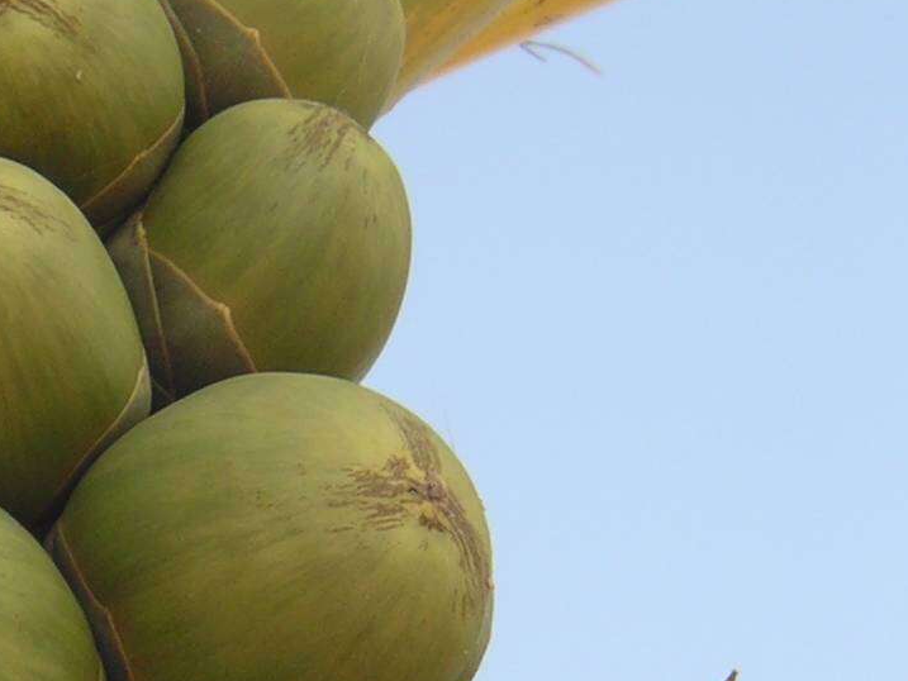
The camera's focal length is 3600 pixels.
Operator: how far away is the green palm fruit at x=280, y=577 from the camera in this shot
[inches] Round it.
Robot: 41 inches from the camera.
